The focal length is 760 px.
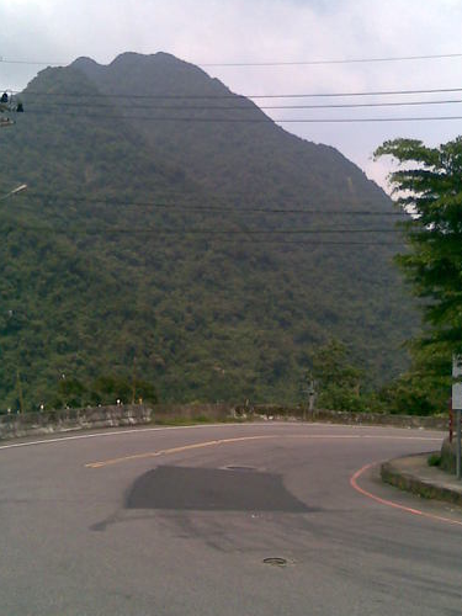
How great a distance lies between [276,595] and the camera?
712 centimetres

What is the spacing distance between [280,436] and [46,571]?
22.3 m

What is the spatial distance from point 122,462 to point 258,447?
6.71m

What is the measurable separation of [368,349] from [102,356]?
3287 cm

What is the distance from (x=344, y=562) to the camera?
866 centimetres

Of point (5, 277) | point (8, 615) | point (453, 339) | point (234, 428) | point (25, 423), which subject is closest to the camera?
point (8, 615)

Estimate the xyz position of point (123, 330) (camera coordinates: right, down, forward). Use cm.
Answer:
(-854, 182, 6074)

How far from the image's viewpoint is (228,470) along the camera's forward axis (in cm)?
1809

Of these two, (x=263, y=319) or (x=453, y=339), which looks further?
(x=263, y=319)

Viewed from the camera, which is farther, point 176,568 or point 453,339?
point 453,339

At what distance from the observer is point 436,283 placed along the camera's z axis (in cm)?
1604

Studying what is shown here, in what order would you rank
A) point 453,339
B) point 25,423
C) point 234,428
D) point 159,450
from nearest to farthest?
point 453,339, point 159,450, point 25,423, point 234,428

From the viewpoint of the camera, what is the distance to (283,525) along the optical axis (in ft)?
36.3

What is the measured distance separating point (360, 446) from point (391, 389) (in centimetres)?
2828

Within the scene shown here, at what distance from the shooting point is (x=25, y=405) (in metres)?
40.9

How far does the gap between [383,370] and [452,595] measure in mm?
68743

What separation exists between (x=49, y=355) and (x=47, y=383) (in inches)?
185

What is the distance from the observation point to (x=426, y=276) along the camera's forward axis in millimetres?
16084

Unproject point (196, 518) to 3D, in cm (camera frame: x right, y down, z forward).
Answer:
(-52, 314, 1139)

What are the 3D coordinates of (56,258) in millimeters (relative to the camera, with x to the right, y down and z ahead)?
(-13946, -3976, 60786)

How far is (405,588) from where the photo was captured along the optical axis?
24.6 feet

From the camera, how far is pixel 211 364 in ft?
208

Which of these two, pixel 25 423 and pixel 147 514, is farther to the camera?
pixel 25 423
